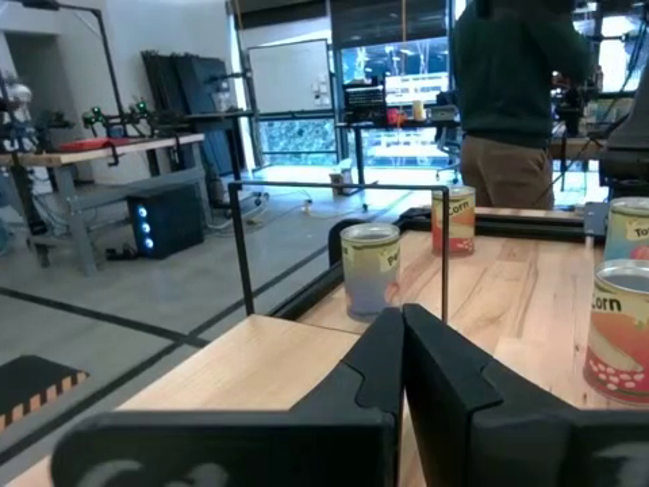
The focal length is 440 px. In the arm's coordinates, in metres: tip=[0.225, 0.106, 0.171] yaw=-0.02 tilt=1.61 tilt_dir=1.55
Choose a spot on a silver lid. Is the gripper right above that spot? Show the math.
Silver lid: at (646, 277)
Going straight down, the gripper lands: below the image
Offset right in the image: about 0.208 m
Offset up in the image: about 0.214 m
Image right, in the arm's axes = (cos(yaw), sin(yaw)) = (cos(-0.02), sin(-0.02)) = (1.000, -0.020)
Image up, in the arm's axes = (-sin(yaw), cos(yaw)) = (0.020, 1.000)
Move = offset right * image right + offset up * image up = 0.208 * (1.000, -0.020) + 0.214 * (0.020, 1.000) = (0.212, 0.210) m
Target = tip + move = (0.225, 0.106) + (0.212, 0.210) = (0.437, 0.316) m
Distance to move = sqrt(0.212^2 + 0.210^2) = 0.298 m
Lined up (within 0.02 m)? 0.298 >= 0.02, so no
